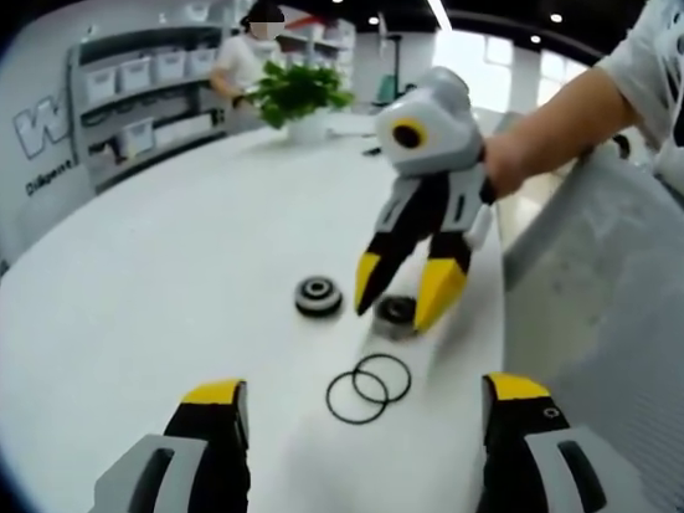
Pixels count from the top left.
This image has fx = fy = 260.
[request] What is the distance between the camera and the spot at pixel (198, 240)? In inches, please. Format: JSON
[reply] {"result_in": 13.6}
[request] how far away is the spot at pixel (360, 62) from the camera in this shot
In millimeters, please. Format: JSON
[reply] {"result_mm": 3821}
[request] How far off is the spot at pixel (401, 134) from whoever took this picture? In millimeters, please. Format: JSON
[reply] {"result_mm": 180}
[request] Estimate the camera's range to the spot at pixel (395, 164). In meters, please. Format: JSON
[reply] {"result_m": 0.212}
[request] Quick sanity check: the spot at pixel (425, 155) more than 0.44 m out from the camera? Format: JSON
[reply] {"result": false}
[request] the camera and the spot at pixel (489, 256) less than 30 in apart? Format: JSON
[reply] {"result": true}
